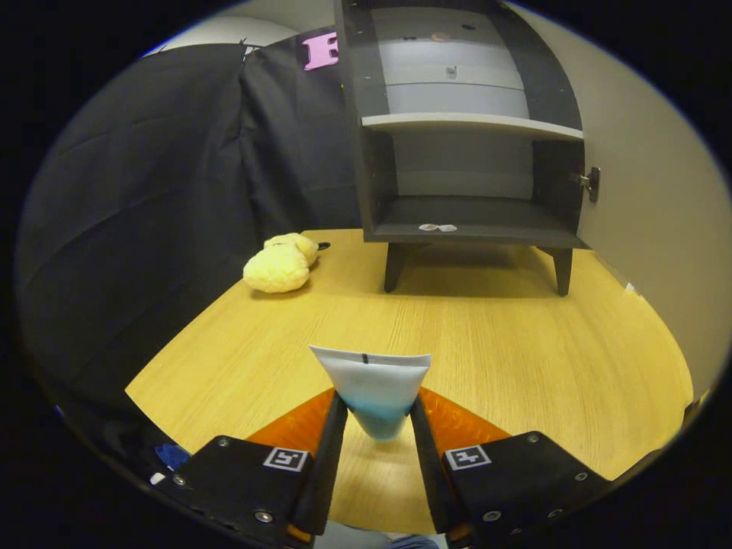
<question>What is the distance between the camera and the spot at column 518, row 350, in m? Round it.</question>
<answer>0.28 m</answer>
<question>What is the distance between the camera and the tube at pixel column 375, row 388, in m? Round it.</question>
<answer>0.11 m</answer>
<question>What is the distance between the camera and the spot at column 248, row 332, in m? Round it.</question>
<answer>0.39 m</answer>
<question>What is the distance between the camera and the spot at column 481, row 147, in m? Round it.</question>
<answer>0.45 m</answer>
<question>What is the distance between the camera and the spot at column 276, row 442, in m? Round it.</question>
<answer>0.08 m</answer>
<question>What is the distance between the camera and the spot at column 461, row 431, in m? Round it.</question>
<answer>0.08 m</answer>
